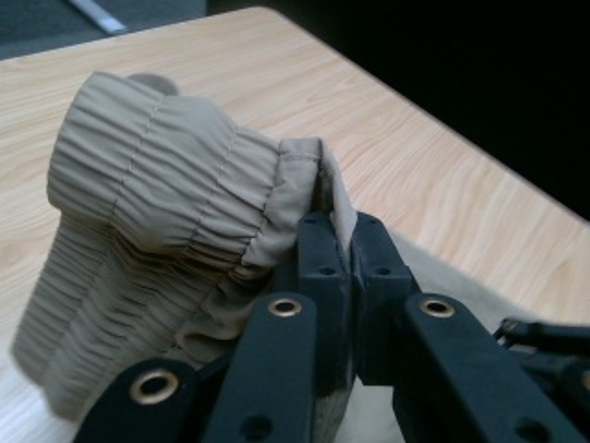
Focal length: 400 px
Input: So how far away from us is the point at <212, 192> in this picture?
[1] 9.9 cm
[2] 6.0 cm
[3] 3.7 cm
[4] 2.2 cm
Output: 1
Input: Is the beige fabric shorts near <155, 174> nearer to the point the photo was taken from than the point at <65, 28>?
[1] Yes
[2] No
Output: 1
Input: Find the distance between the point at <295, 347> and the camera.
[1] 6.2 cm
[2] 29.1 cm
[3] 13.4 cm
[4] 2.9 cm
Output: 1
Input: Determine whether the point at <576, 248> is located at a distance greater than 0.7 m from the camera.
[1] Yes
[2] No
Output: 2
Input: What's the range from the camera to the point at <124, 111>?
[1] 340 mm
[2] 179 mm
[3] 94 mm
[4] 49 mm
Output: 3
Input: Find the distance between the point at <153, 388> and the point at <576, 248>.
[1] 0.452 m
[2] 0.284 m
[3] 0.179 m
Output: 1
